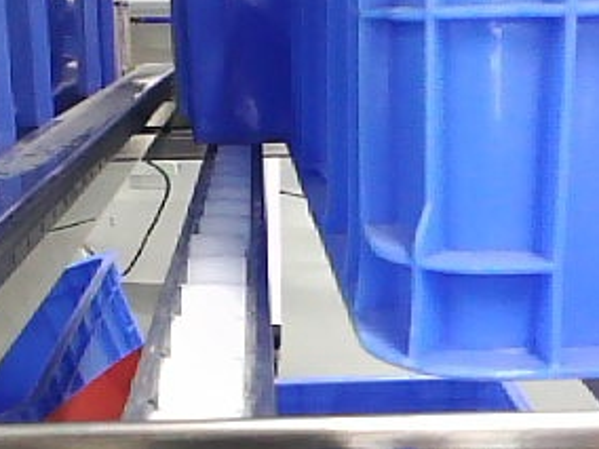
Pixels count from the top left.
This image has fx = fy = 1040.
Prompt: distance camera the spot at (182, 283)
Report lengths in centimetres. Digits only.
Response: 37.5

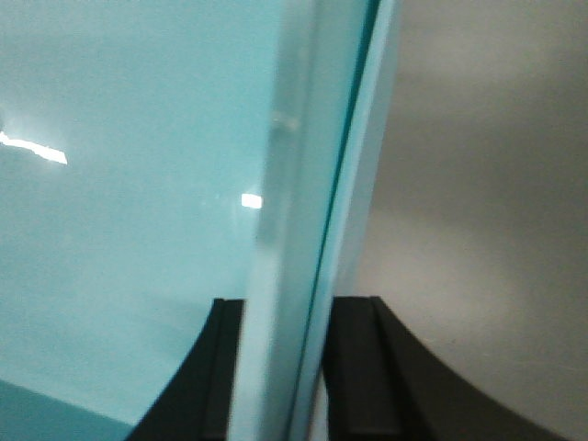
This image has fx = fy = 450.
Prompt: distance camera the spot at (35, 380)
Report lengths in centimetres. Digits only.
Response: 21.4

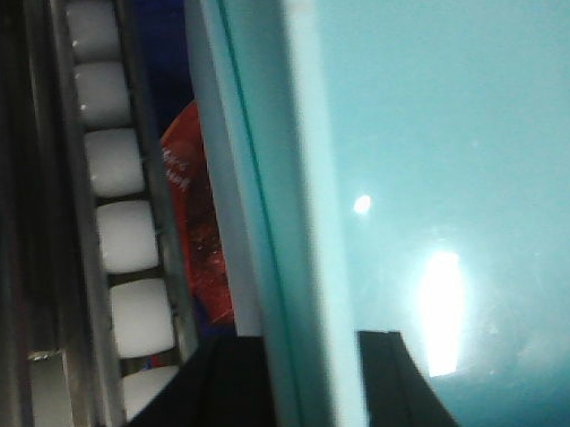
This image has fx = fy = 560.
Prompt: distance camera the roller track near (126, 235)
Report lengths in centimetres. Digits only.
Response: 25.6

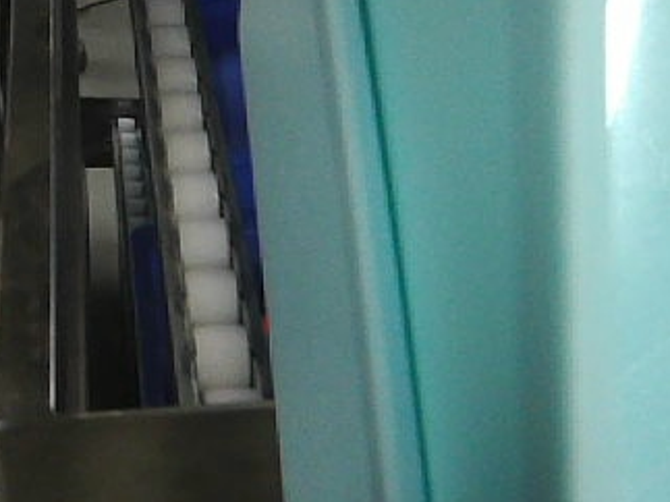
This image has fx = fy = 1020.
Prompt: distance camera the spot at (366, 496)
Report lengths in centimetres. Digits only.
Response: 9.8

